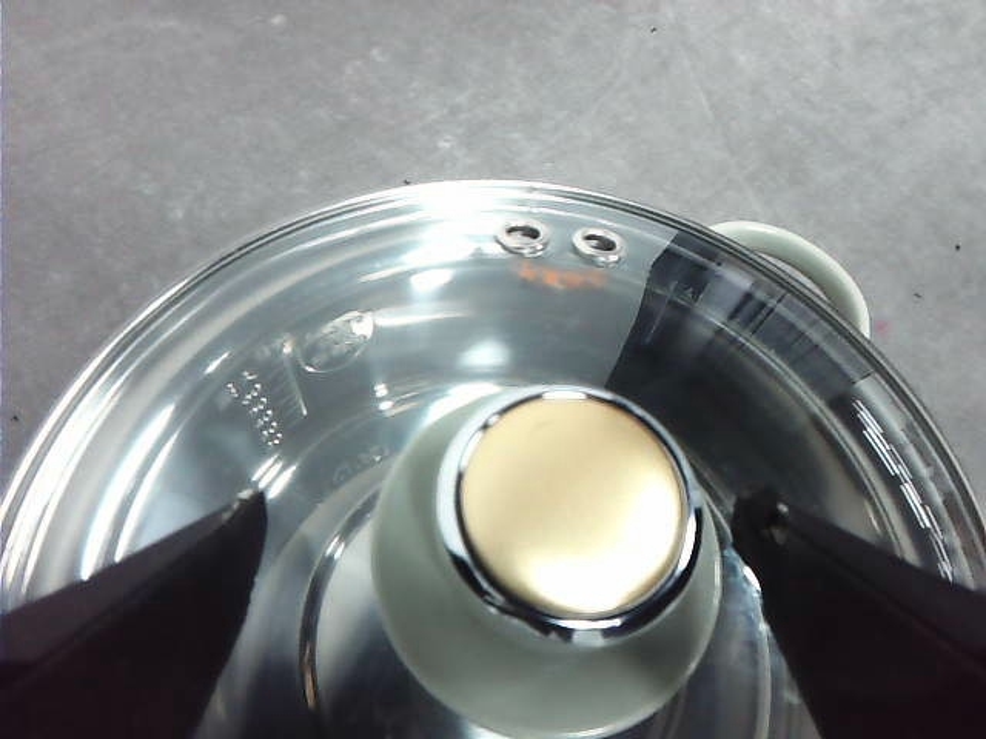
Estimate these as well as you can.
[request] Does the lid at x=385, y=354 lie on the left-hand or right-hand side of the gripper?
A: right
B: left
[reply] B
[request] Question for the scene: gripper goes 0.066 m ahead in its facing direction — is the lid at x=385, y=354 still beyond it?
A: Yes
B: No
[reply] A
